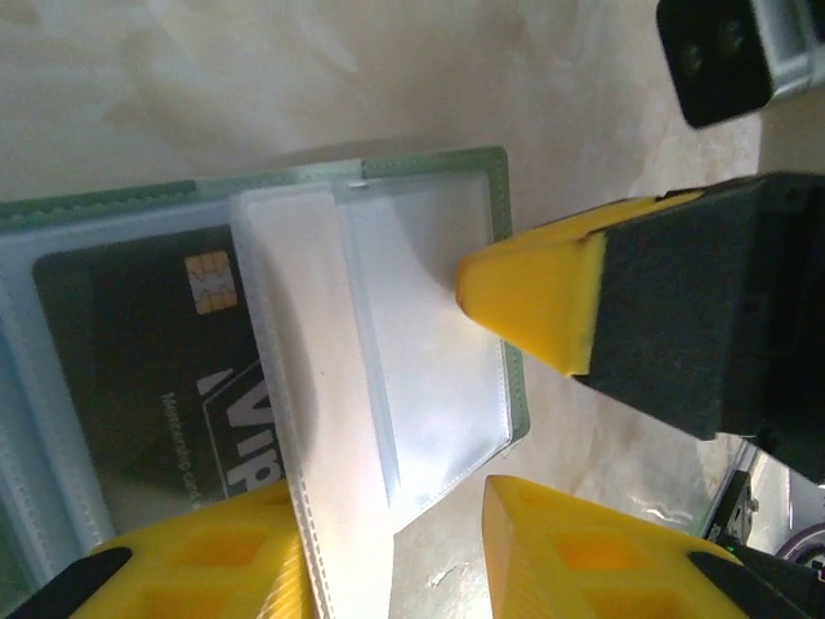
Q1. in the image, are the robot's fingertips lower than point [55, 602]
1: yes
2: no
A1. 2: no

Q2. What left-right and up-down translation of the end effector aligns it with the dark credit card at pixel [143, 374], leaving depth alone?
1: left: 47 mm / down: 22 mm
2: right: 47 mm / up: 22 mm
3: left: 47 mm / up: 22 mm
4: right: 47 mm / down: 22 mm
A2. 3: left: 47 mm / up: 22 mm

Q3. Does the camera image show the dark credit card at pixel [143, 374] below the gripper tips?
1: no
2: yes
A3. 1: no

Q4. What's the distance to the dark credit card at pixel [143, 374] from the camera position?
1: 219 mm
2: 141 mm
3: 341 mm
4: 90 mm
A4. 4: 90 mm

